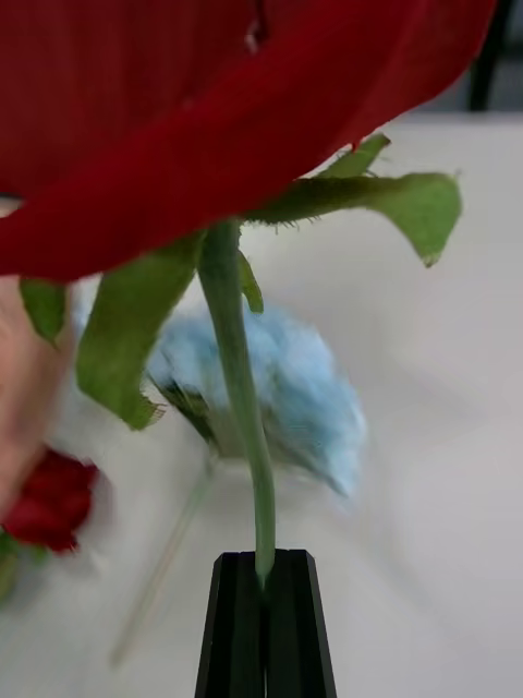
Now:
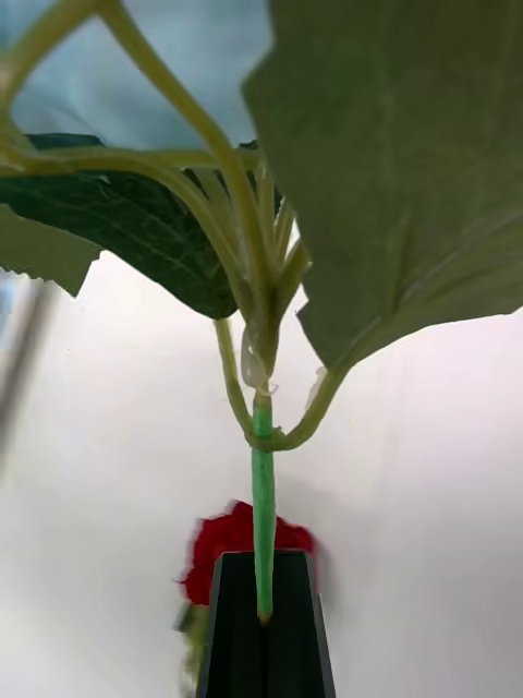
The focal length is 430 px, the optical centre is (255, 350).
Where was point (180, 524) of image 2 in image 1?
out of view
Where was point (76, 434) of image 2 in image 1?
out of view
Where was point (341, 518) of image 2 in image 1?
[123, 455]
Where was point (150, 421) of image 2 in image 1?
out of view
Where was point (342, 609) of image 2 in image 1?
[115, 523]
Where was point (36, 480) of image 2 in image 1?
out of view
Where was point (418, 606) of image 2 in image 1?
[169, 512]
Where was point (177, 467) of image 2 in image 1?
out of view
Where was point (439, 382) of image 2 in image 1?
hidden
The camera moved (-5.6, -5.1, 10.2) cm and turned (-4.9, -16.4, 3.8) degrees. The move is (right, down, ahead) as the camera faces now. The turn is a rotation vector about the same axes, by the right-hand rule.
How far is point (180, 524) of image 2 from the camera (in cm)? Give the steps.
In image 1: out of view, so can't triangulate
Depth by eye ≈ 35.1 cm
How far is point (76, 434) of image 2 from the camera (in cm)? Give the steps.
In image 1: out of view, so can't triangulate
Depth by eye ≈ 44.6 cm
